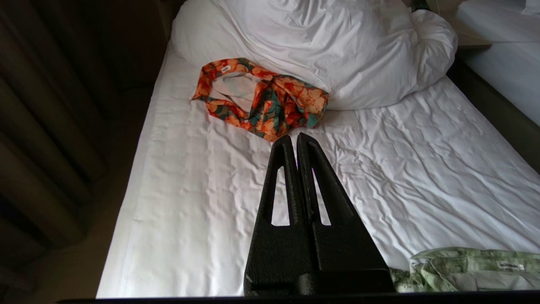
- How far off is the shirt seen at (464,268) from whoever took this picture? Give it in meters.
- 0.567m
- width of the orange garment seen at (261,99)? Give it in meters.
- 0.205m
